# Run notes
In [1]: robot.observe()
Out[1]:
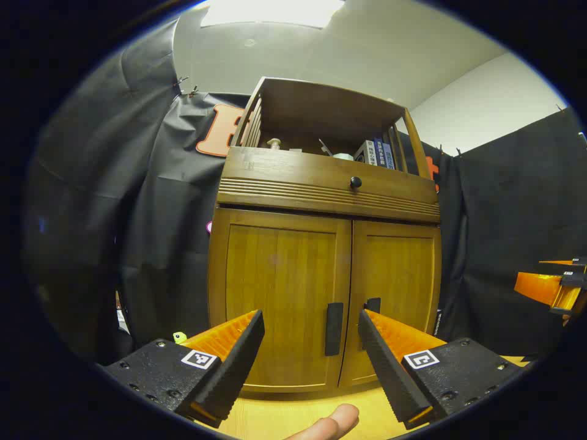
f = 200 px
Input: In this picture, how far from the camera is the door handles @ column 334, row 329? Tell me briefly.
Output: Estimated at 12.8 inches.
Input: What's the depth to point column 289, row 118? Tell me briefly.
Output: Roughly 28.0 inches from the viewpoint.
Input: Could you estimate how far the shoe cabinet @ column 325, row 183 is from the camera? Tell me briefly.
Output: It's about 14.9 inches away.
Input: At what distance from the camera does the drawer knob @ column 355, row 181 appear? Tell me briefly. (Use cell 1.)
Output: The camera is 14.9 inches from the drawer knob @ column 355, row 181.
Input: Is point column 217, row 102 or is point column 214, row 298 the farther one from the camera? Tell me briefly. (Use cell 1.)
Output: Point column 217, row 102 is deeper.
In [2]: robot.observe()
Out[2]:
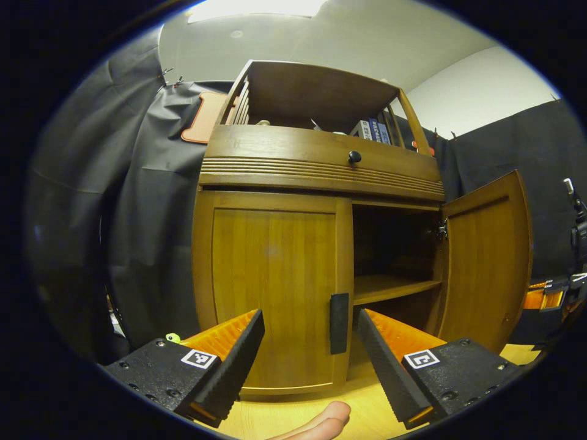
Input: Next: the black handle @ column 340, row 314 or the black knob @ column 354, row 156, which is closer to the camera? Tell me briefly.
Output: The black handle is the nearer one.
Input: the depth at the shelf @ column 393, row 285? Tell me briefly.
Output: 15.2 inches.
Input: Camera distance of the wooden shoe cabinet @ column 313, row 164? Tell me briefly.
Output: That's 12.6 inches.
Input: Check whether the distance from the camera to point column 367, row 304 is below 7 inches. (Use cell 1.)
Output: no
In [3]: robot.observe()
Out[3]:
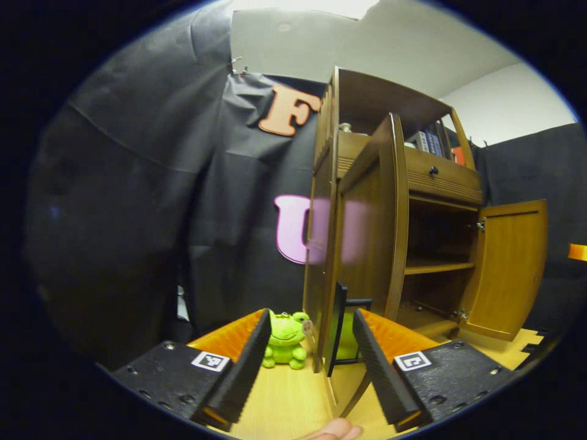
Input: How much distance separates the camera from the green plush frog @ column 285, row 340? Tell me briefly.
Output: The green plush frog @ column 285, row 340 sits about 16.5 inches away.
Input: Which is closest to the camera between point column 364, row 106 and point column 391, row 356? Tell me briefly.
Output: It looks like point column 391, row 356 is nearer.
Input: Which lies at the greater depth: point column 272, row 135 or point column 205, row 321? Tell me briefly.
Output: point column 272, row 135
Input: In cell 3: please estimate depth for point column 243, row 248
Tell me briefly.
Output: Depth: 28.0 inches.
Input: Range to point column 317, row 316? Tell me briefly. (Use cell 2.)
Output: 11.3 inches.
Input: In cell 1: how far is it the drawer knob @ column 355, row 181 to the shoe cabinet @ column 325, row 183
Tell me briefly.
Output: I get 2.5 inches.
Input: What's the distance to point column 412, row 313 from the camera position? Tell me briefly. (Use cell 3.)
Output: Point column 412, row 313 sits about 24.8 inches away.
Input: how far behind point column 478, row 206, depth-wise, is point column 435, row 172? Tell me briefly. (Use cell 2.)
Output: 4.8 inches, approximately.
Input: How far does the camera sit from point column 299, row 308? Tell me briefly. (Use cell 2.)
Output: 11.2 inches, roughly.
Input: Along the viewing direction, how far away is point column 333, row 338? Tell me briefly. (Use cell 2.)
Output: Roughly 10.9 inches from the viewpoint.
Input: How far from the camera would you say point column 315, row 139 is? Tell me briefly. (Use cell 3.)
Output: Somewhere near 32.3 inches.
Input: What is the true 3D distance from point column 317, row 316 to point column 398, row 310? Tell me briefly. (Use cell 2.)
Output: I get 14.4 inches.
